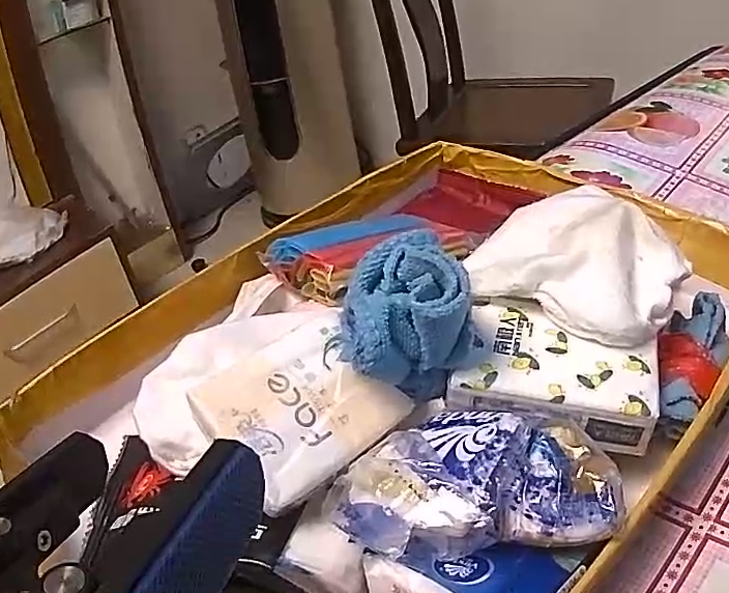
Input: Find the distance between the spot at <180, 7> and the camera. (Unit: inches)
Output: I'd say 76.1 in.
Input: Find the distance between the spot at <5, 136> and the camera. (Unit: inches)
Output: I'd say 66.9 in.
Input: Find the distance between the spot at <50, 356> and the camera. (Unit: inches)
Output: I'd say 61.9 in.
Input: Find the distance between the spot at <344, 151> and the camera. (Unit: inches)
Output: I'd say 82.0 in.
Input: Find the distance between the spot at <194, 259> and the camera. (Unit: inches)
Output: I'd say 83.3 in.
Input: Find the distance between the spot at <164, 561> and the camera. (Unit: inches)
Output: I'd say 3.2 in.
